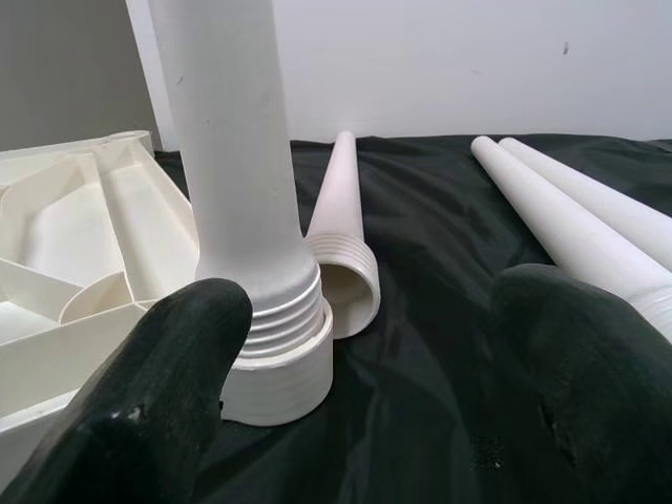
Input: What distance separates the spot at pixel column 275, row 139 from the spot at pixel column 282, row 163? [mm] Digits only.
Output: 10
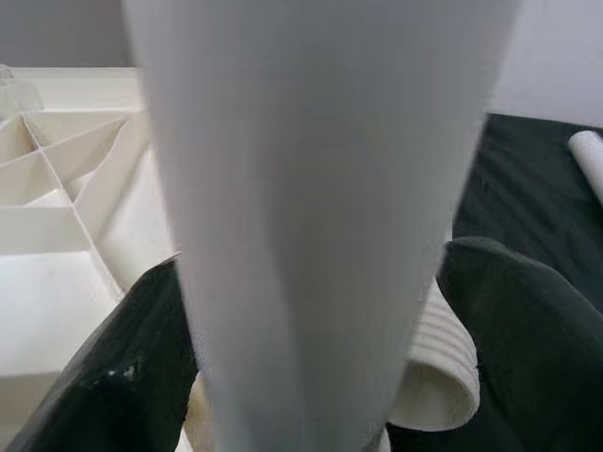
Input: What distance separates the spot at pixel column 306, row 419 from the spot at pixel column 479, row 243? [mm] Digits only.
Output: 50
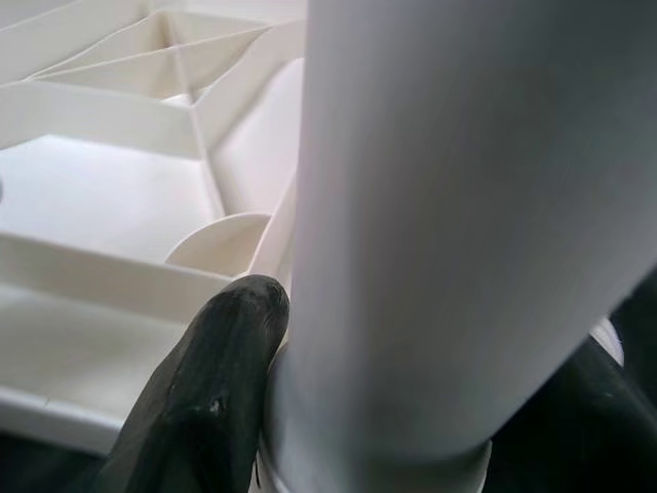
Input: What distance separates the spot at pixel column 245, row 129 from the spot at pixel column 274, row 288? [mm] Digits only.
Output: 240
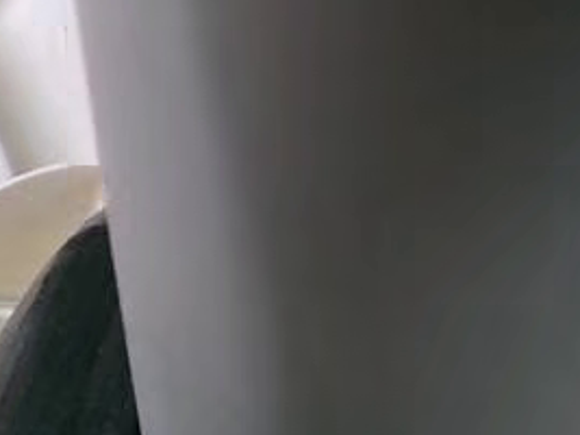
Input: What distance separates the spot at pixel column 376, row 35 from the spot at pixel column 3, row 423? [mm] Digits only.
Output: 36
